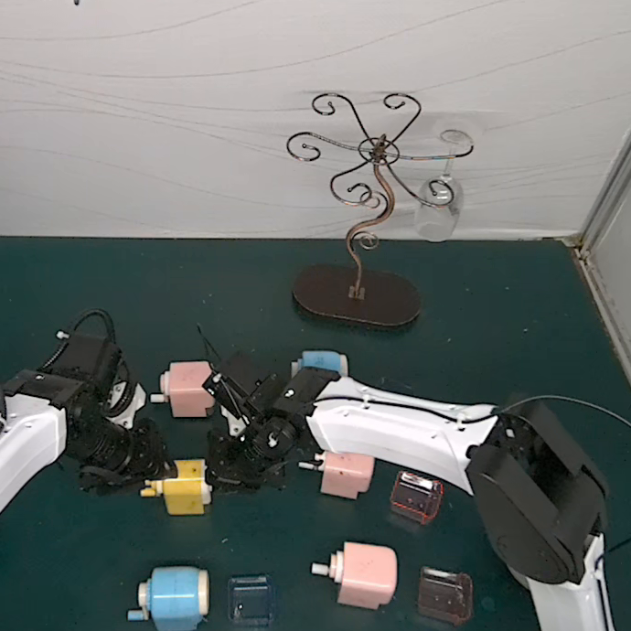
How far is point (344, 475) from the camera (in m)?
0.869
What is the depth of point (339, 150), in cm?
91.2
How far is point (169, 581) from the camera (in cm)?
77.0
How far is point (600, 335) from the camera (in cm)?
112.2
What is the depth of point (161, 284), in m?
1.167
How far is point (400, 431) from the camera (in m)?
0.585
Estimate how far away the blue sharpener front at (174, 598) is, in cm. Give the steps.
Opposite edges: (137, 598), (210, 598)
Real size: about 8.4 cm
Apparent size = 210 - 137 = 73 px
Focal length: about 670 px
Depth = focal length * real size / apparent size = 670 * 8.4 / 73 = 77.1 cm
